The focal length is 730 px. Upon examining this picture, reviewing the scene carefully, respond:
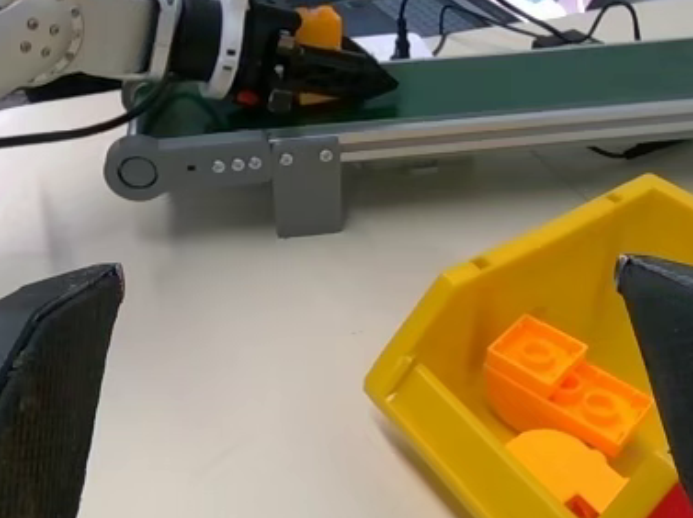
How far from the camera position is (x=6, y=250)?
44.5cm

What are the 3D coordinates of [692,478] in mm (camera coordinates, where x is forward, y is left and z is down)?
(89, -40, 26)

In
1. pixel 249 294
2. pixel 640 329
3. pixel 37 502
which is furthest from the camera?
pixel 249 294

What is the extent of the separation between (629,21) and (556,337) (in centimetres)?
54.0

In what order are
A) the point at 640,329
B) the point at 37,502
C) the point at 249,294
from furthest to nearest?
1. the point at 249,294
2. the point at 640,329
3. the point at 37,502

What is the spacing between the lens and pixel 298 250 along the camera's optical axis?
0.439m

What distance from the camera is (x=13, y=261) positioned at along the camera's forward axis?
437mm

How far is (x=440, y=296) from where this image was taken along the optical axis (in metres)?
0.284

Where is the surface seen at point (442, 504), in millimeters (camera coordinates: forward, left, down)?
(304, -38, 100)

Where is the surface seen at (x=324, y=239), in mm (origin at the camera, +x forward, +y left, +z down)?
(447, 14, -12)

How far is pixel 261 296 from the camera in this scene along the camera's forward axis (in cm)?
40.8

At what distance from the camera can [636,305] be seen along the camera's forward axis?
0.338ft

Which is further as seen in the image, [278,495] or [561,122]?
[561,122]

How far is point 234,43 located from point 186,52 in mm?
28

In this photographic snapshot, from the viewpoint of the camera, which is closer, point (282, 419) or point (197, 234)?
point (282, 419)

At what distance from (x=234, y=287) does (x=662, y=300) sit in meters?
0.337

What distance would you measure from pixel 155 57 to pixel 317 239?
0.472 ft

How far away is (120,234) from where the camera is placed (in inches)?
17.98

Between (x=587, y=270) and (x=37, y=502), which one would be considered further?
(x=587, y=270)

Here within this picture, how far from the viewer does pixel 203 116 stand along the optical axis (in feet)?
1.443

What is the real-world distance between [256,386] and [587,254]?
16.5 cm

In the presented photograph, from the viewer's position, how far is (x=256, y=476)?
312 millimetres

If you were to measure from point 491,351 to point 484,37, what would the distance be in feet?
1.649
